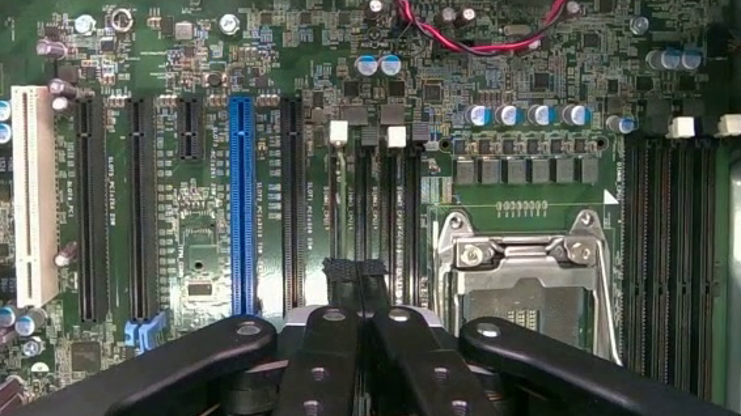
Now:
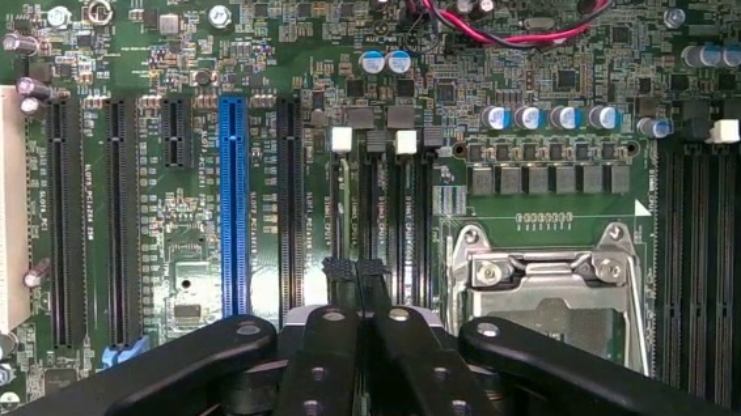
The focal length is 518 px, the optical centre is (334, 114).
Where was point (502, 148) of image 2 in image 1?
[483, 143]
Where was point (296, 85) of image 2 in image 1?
[298, 86]
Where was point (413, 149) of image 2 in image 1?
[402, 143]
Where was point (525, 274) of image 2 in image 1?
[504, 256]
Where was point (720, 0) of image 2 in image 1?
[681, 9]
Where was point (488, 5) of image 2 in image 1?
[471, 14]
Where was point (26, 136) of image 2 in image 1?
[55, 132]
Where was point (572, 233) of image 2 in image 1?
[547, 219]
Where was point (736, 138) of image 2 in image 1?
[691, 133]
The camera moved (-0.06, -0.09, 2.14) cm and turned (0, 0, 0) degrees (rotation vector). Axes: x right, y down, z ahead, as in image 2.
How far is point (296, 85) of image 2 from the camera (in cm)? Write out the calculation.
Match in image 1: (298, 86)
Lens distortion: small
Corrected for the turn = (298, 86) rotated by (0, 0, 0) degrees = (298, 86)
Parallax in x = 298 − 296 = 2 px, too small to triangulate
Depth by eye ≈ 19.2 cm
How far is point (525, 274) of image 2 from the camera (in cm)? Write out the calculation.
Match in image 1: (504, 256)
Lens distortion: small
Corrected for the turn = (504, 256) rotated by (0, 0, 0) degrees = (504, 256)
Parallax in x = 504 − 525 = -21 px
Pixels from centre = 504 − 334 = 170 px
Depth = (focal length × move right − pixels from centre × move ahead) ÷ parallax = (518 × (-0.06) − 170 × 2.14) ÷ (-21) = (-31.08 − 363.8) ÷ (-21) = -394.88 ÷ (-21) = 18.8 cm
